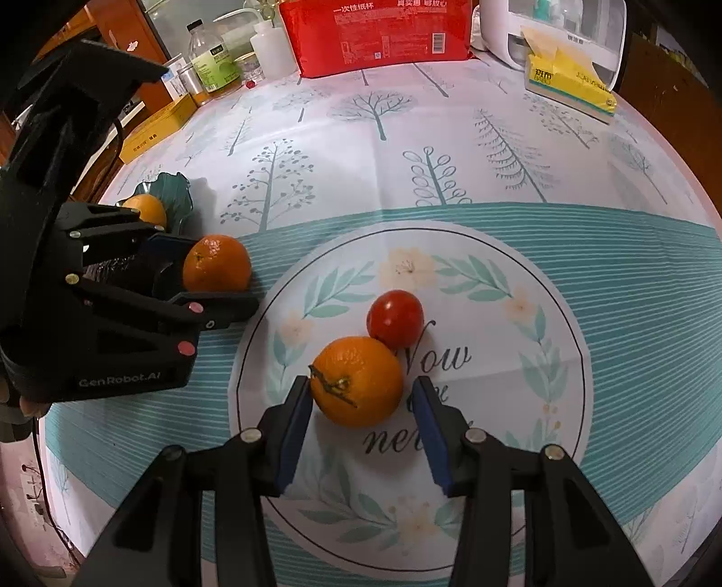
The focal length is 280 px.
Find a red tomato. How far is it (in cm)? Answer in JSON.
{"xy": [396, 318], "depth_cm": 11.9}
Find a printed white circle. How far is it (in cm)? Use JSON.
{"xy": [496, 361], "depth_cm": 12.5}
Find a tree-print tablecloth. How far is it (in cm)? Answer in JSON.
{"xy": [384, 135], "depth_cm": 20.8}
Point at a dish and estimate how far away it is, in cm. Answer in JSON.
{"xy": [173, 187], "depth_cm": 20.6}
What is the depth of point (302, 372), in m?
0.139
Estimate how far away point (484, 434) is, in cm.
7.5
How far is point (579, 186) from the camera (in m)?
0.159
